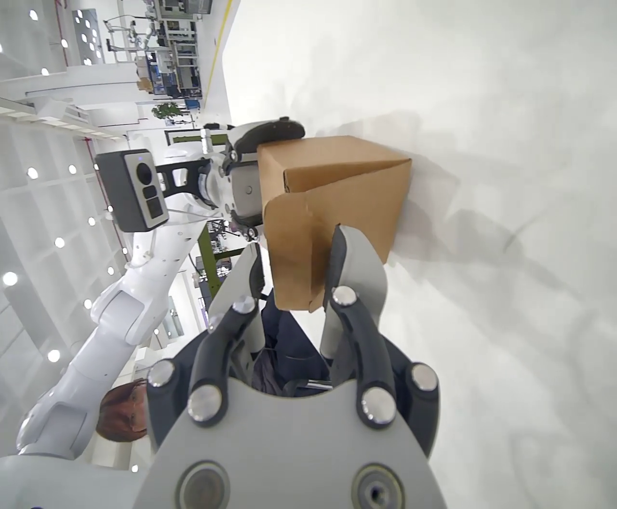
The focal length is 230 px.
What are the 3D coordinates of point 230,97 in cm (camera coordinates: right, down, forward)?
(-16.5, -33.5, 53.4)

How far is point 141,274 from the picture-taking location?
0.366 metres

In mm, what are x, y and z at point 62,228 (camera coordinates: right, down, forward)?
(-4858, -205, 4371)

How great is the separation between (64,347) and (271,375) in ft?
17.781

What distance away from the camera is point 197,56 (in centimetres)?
373.4

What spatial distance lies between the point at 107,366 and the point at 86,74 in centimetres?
581.1

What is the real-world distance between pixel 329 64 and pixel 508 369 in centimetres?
26.5

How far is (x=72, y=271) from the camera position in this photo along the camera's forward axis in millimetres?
4430

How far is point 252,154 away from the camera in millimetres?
199

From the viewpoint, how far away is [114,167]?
0.587ft

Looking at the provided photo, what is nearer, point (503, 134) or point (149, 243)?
point (503, 134)

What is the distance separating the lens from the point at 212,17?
241.2 cm

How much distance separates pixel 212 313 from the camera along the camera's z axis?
8.6 cm

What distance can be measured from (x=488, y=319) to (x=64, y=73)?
6.290 meters

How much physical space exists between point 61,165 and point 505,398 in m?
7.117

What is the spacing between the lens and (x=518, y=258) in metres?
0.105

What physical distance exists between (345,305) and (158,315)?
0.436m

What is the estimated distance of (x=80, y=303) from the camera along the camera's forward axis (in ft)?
14.652

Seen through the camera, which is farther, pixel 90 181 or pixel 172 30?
pixel 90 181

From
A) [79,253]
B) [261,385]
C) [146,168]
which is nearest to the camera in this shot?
[146,168]

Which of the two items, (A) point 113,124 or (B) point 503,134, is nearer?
(B) point 503,134

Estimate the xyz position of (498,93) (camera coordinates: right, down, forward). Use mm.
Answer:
(91, -66, 96)

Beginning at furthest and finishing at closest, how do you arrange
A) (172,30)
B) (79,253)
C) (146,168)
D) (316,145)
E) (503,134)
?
(79,253), (172,30), (146,168), (316,145), (503,134)
